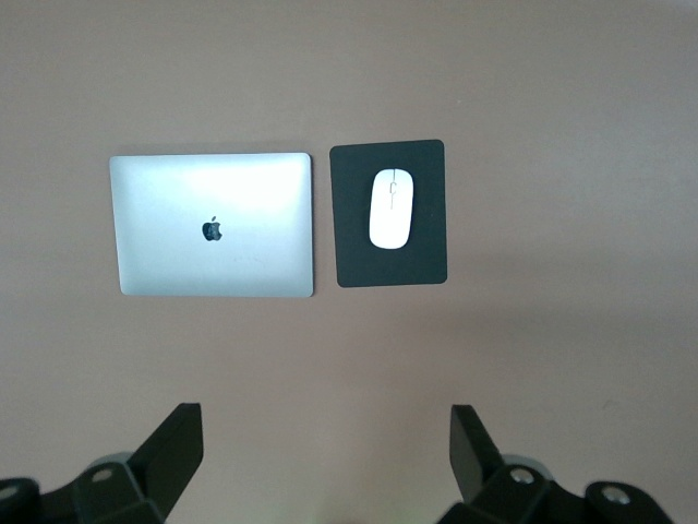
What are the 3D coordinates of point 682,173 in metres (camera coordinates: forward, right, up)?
(0.587, 0.462, 0.131)

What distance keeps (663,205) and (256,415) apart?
68.5 cm

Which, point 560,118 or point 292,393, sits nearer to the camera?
point 560,118

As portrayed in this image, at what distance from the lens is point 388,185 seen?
23.52 inches

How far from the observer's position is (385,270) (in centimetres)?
63.2

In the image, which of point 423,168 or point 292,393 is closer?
point 423,168

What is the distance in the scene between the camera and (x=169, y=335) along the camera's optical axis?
2.194 ft

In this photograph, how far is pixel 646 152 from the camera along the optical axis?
58.6 centimetres

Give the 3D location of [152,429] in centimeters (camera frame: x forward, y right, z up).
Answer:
(69.6, -33.2, -27.0)

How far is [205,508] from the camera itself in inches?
28.03

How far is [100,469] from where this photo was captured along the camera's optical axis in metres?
0.10

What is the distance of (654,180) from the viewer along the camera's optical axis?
59.1 centimetres

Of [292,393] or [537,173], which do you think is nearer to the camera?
[537,173]

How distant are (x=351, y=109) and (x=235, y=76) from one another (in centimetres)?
17.5

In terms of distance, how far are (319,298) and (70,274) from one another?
1.306ft

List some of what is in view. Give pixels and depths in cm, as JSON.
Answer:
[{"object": "glossy white oval mouse", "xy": [390, 207], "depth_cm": 60.0}]

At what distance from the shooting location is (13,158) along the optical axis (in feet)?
2.10

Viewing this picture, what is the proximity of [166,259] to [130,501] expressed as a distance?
0.61 m
